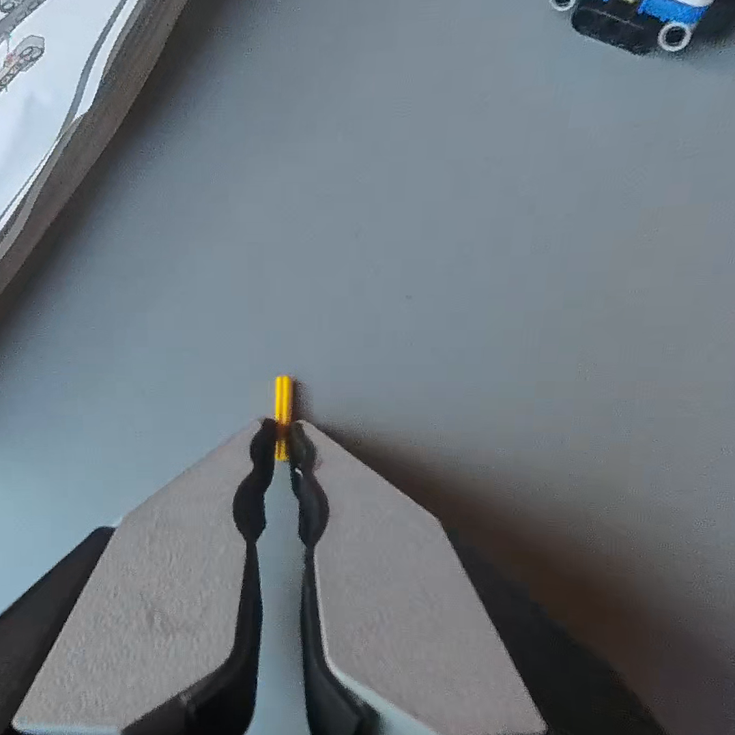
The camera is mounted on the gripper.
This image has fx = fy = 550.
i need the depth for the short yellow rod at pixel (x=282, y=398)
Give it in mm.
151 mm

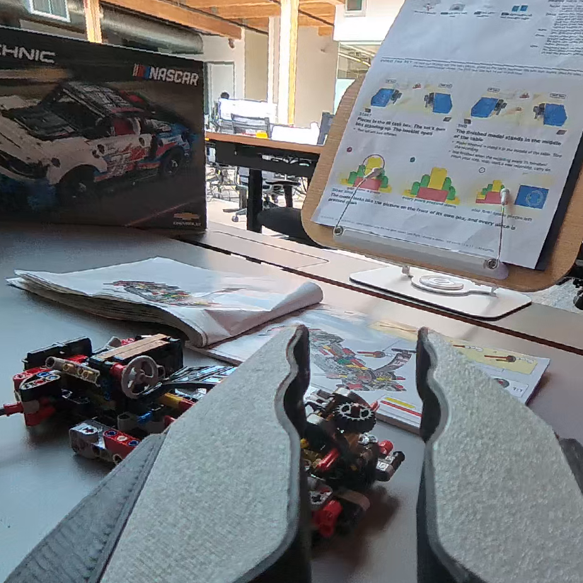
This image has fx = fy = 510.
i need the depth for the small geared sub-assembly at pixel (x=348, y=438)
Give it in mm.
233 mm

